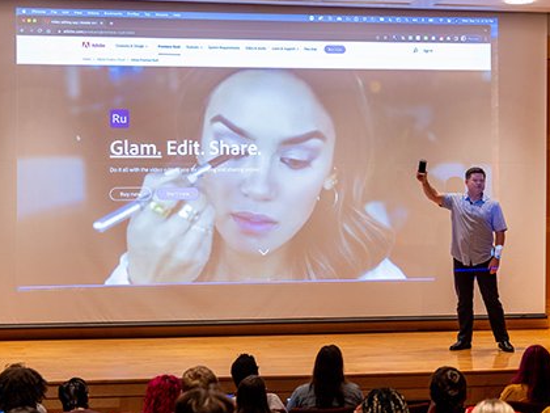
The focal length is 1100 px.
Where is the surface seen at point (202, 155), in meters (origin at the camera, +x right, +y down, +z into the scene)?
(-0.68, -0.48, 10.44)

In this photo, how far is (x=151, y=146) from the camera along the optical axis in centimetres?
1039

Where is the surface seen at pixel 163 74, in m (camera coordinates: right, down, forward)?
(-1.05, -1.24, 10.42)

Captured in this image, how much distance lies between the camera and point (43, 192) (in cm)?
1031

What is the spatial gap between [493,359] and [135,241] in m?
3.59

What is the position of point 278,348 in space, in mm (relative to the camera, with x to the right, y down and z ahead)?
(29, 1234, 9636)

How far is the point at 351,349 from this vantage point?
9.52 metres

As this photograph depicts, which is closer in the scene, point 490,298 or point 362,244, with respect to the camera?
point 490,298

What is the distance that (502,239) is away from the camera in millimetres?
8846

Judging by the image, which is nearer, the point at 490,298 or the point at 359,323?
the point at 490,298

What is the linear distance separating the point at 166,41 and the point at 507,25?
338cm

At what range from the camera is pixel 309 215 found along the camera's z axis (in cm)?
1062

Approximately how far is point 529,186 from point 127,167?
156 inches

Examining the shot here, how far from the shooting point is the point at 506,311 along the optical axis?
10.9 meters

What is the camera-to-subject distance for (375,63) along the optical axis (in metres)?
10.7

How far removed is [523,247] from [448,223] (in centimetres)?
83

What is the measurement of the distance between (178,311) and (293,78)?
2.47 meters

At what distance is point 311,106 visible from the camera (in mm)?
10609

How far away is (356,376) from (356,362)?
25.2 inches

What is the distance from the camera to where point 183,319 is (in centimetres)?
1046
